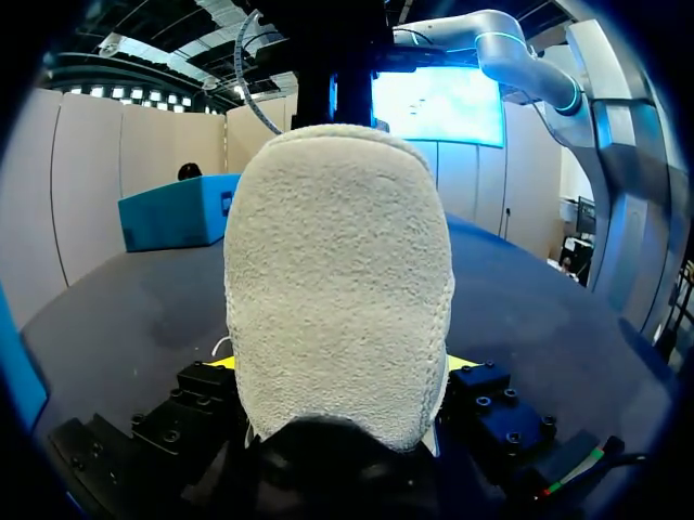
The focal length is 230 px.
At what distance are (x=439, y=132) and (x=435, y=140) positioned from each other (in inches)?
2.82

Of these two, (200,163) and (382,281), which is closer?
(382,281)

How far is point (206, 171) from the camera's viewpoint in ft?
7.302

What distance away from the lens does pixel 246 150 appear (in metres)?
2.328

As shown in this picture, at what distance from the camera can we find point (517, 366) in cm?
11.9

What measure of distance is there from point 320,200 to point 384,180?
0.016m

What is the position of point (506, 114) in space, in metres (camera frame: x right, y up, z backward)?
(1.739, 1.625, -1.593)

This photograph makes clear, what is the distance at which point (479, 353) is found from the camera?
0.139m

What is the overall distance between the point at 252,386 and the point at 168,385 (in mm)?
116

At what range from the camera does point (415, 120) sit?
1.437 meters

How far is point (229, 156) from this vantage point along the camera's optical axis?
7.888 feet

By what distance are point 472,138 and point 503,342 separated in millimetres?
1678

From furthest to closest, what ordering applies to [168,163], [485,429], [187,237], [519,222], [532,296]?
1. [519,222]
2. [168,163]
3. [187,237]
4. [532,296]
5. [485,429]

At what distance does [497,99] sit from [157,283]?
1.990 meters

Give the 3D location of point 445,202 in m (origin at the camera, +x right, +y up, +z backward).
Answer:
(0.987, 0.625, -2.059)

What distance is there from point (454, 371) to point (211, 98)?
19.228 feet

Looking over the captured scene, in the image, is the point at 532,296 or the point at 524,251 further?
the point at 524,251

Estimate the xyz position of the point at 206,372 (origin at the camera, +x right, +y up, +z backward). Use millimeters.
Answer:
(-50, -38, -65)

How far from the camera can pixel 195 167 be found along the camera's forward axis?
4.440ft

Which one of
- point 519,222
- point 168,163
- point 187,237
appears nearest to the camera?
point 187,237

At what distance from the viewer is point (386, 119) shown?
5.085 ft

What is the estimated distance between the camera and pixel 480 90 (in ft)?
3.495

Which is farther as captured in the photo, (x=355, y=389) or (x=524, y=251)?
(x=524, y=251)
